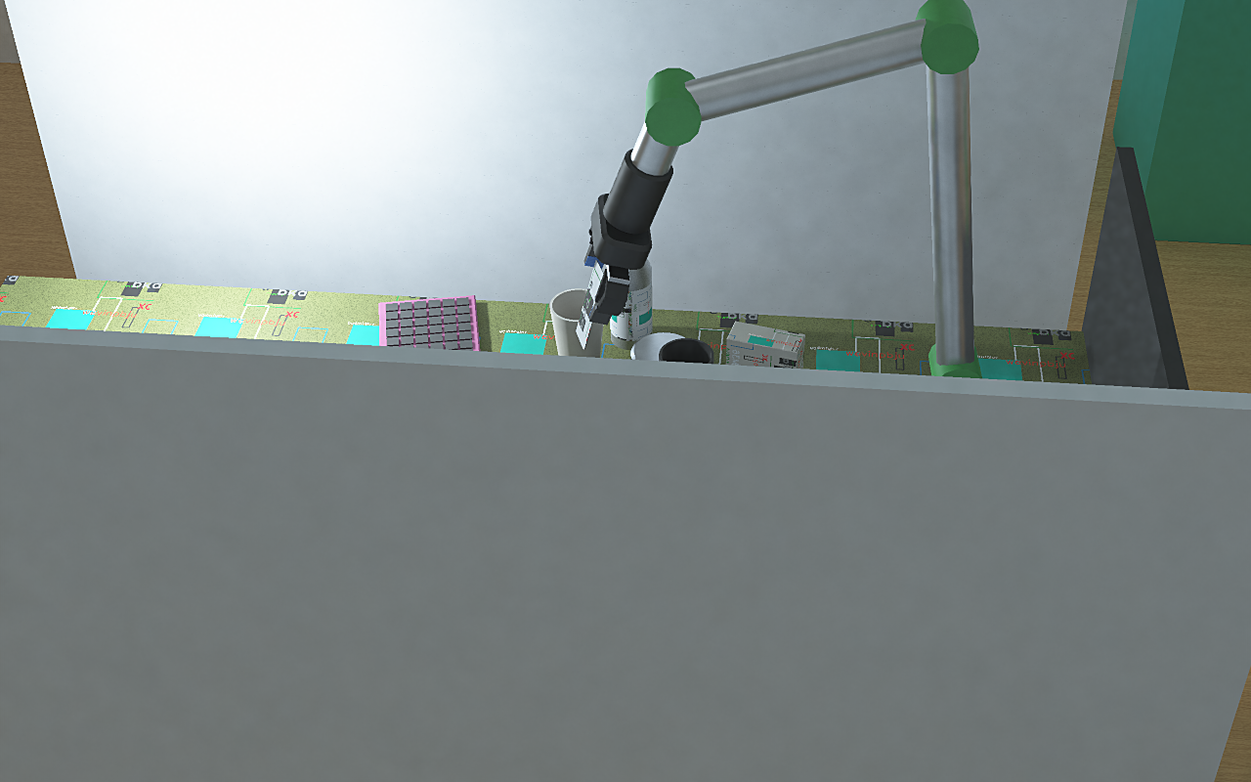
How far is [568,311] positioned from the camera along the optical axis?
87.39 inches

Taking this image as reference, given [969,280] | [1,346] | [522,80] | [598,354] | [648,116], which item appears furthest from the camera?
[522,80]

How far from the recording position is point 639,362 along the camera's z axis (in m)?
1.367

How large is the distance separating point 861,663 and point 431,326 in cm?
94.5

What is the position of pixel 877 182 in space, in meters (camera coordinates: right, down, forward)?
(0.351, -0.291, 2.429)

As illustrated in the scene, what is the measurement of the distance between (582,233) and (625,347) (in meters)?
0.322

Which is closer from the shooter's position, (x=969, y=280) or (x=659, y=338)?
(x=969, y=280)

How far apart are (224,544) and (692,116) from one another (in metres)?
0.592

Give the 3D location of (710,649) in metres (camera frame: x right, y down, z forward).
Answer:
(0.075, 0.229, 1.542)

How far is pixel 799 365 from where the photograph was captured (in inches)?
79.87

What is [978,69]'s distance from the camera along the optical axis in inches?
90.72

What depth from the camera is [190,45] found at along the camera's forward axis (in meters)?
2.406

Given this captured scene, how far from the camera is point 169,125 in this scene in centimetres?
249.3

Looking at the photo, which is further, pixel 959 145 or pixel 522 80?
pixel 522 80

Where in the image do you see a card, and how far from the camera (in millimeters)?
[588, 305], 1875 millimeters

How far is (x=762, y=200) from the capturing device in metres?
2.468

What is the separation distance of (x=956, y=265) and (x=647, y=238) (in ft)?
1.054

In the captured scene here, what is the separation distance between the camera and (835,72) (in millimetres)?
1654
